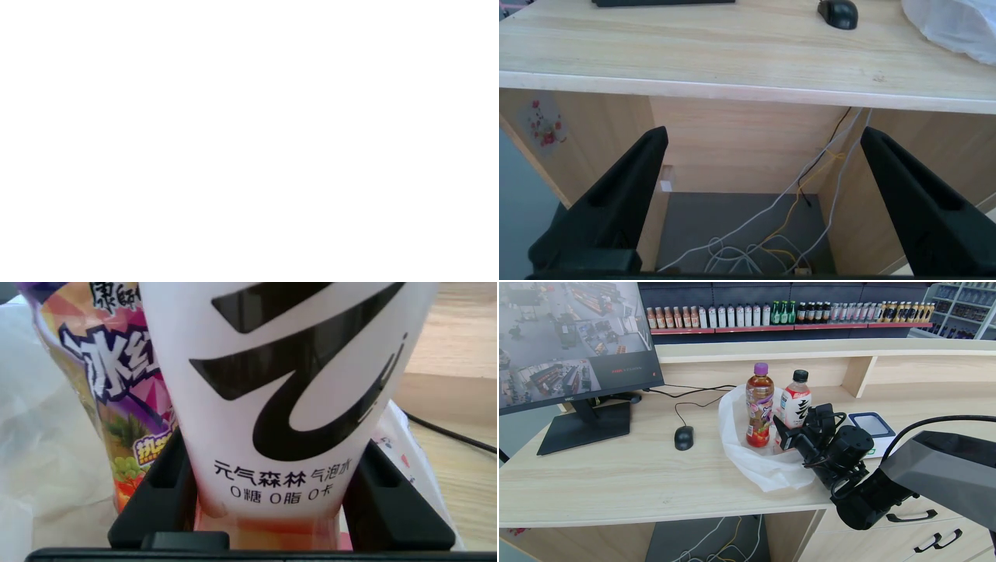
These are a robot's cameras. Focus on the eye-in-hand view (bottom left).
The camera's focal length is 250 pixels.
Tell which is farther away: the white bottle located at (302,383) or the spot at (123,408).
The spot at (123,408), by depth.
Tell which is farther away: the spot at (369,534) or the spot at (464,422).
The spot at (464,422), by depth.
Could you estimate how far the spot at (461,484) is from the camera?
Around 18.2 centimetres.
